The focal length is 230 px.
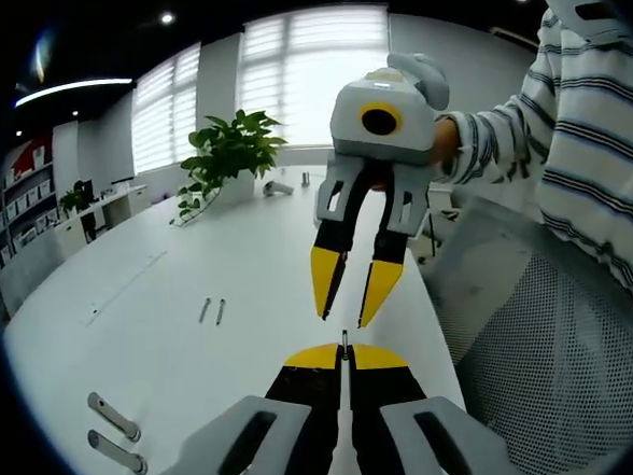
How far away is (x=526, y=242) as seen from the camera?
0.18 m

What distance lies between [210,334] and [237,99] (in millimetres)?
2737

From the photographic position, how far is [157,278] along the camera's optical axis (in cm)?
37.3

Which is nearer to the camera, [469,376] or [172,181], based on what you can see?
[469,376]

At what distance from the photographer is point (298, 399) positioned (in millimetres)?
62

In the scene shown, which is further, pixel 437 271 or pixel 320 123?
pixel 320 123

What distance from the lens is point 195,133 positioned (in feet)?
2.29

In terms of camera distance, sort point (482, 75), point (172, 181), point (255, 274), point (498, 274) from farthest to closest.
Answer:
point (172, 181)
point (482, 75)
point (255, 274)
point (498, 274)

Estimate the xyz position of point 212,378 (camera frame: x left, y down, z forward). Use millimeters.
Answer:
(116, 148, 192)

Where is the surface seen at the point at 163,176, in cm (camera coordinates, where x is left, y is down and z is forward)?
(236.0, -93.8, 281.3)

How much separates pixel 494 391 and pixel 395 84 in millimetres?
287

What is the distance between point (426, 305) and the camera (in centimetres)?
28.0

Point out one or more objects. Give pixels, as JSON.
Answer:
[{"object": "mesh chair", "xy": [542, 348]}]

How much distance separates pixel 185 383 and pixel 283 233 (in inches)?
15.98

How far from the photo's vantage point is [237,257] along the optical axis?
438mm

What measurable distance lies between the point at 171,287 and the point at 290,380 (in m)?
0.38

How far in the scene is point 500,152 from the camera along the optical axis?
0.679ft

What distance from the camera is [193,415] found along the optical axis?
146 mm
